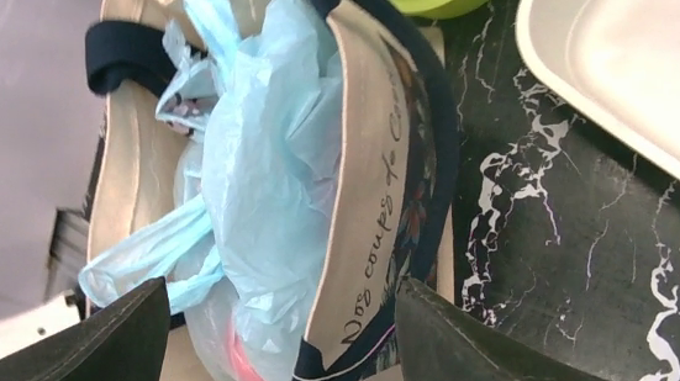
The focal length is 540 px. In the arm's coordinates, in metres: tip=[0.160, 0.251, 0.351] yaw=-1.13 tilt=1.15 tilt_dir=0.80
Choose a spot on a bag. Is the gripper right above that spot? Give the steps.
Bag: at (269, 168)
Where the gripper would land: (544, 292)
Error right in the image ≈ -0.068 m
Error up in the image ≈ 0.061 m
Image right, in the arm's axes = (cos(yaw), sin(yaw)) = (cos(-1.13), sin(-1.13)) = (0.427, -0.904)
Image up, in the arm's axes = (-sin(yaw), cos(yaw)) = (0.904, 0.427)
Move = error right · image right + error up · image up = -0.068 · (0.427, -0.904) + 0.061 · (0.904, 0.427) = (0.026, 0.088) m
New position = tip + move = (0.160, 0.251) + (0.026, 0.088) = (0.186, 0.339) m
Length of the move = √(0.026² + 0.088²) = 0.092 m
Lined up (within 0.02 m)? 0.092 ≥ 0.02, so no
